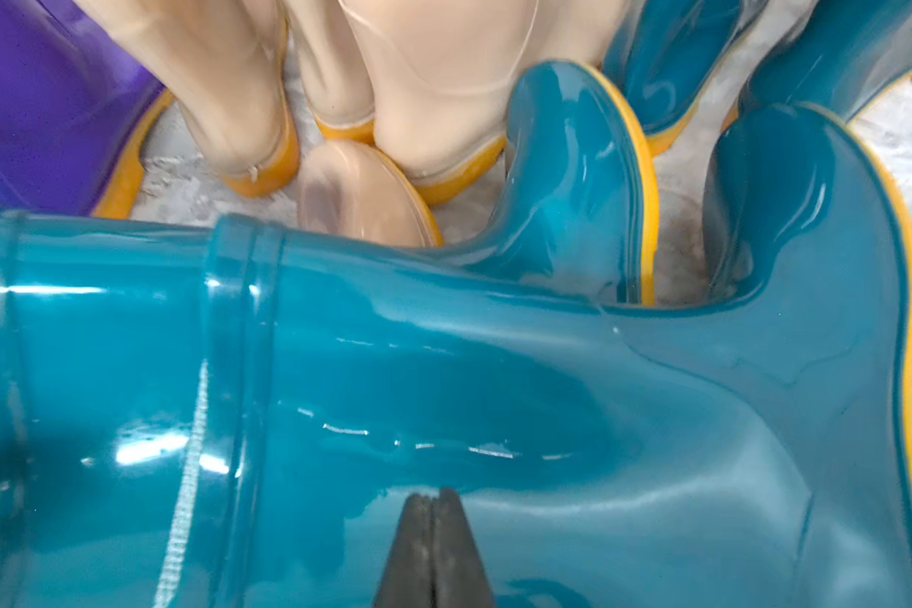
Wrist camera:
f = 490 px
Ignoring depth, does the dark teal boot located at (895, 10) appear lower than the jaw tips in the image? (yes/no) No.
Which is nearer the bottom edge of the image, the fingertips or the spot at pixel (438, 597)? The spot at pixel (438, 597).
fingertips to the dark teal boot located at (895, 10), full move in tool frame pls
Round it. Right by 8 inches, then up by 3 inches, then forward by 7 inches.
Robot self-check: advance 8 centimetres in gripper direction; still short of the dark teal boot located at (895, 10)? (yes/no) Yes.
